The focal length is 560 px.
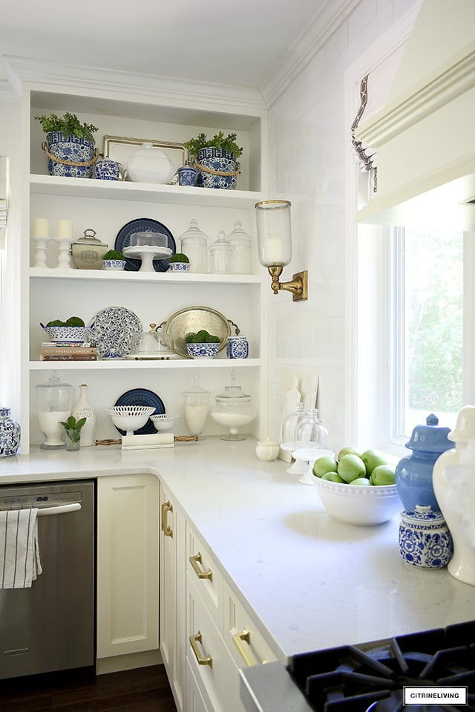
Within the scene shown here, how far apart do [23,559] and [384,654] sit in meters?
1.62

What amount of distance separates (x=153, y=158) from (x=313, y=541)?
203 centimetres

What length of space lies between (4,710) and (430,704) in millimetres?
1951

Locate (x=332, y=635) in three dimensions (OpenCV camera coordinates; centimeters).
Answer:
(17, 50, 100)

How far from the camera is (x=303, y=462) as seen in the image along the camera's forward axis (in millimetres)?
2176

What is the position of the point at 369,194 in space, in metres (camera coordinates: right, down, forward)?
(0.47, -0.58, 1.99)

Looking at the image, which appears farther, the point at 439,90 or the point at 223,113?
the point at 223,113

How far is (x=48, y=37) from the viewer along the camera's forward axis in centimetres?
233

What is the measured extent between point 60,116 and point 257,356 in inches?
62.7

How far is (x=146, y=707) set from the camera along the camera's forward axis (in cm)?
215

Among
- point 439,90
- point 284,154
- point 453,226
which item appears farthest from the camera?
point 284,154

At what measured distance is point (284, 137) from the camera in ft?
8.76

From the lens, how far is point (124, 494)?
2.32 meters

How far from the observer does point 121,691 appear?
7.36ft

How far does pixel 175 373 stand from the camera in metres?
3.02

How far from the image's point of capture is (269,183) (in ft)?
9.48

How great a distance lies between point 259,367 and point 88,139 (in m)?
1.40

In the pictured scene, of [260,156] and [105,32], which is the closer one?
[105,32]

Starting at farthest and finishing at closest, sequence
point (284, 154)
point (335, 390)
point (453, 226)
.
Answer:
1. point (284, 154)
2. point (335, 390)
3. point (453, 226)

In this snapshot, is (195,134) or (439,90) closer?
(439,90)

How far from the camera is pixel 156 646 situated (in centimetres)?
235

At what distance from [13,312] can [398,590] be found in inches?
89.1

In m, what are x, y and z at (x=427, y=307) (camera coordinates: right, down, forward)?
(0.62, -0.16, 1.82)
